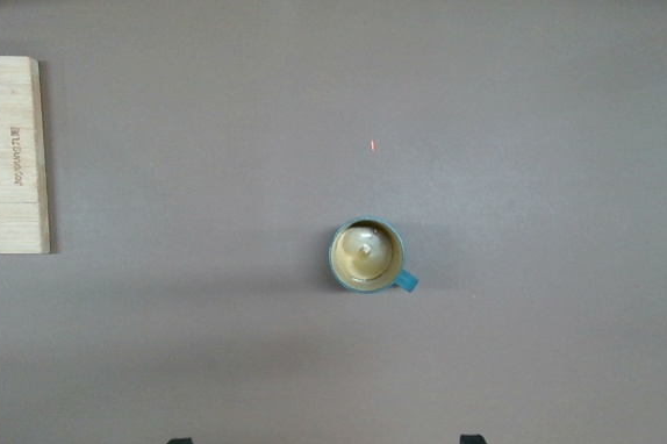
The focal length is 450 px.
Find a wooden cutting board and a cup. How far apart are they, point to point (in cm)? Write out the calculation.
Wooden cutting board: pixel (14, 183), depth ≈ 54.1 cm
Cup: pixel (366, 250), depth ≈ 56.9 cm
Difference across the image ≈ 43.6 cm
Depth difference = 56.9 - 54.1 = 2.8 cm
Total distance = √(difference across the image² + depth difference²) = √(43.6² + 2.8²) = 43.7 cm
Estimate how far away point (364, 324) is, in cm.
58.1
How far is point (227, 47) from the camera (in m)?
0.544
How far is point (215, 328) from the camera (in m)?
0.583
